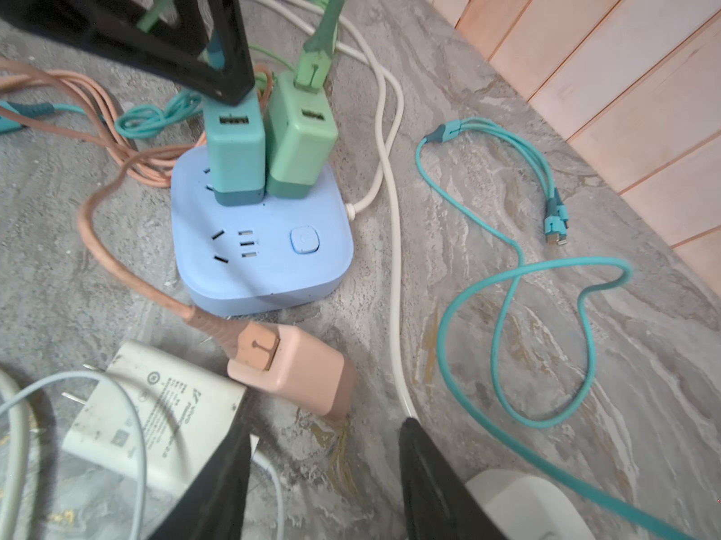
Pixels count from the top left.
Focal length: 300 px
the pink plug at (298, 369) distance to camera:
12 centimeters
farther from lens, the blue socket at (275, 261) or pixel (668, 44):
pixel (668, 44)
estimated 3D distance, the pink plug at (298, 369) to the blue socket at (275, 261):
6 centimeters
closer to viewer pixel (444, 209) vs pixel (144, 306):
pixel (144, 306)
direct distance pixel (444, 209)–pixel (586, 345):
14 centimeters
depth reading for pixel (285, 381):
12 centimeters
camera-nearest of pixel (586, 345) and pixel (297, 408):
pixel (297, 408)
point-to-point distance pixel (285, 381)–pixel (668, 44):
43 centimeters
